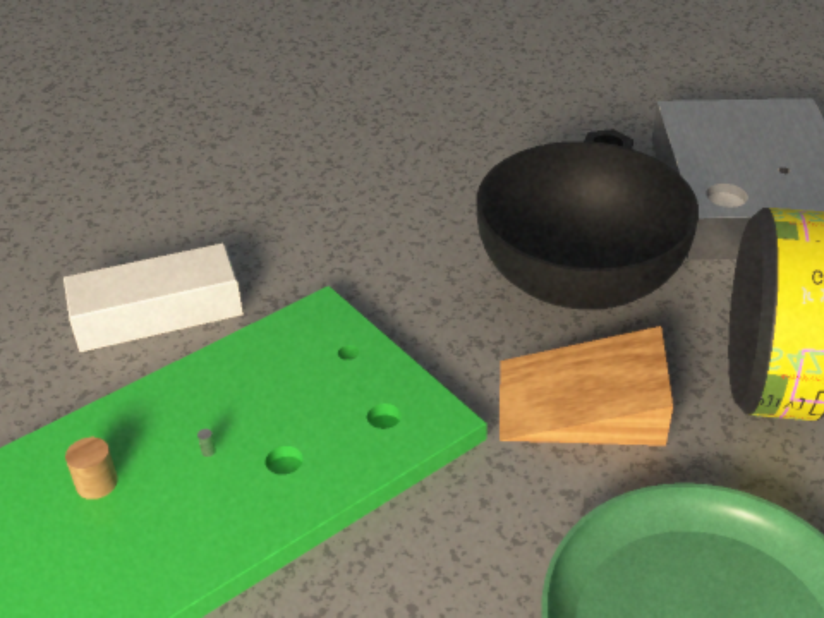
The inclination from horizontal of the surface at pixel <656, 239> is 46°.
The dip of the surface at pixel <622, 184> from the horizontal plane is 69°.
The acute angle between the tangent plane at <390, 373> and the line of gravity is 90°.
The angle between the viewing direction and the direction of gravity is 49°.
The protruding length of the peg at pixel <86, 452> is 2cm.
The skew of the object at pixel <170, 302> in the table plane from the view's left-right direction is 18°.
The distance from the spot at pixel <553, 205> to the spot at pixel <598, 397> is 13cm.
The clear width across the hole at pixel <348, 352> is 1cm.
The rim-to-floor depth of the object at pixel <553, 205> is 4cm.
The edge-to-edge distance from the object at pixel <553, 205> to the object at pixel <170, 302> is 11cm.
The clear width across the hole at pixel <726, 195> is 2cm.
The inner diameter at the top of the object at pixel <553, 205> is 10cm.
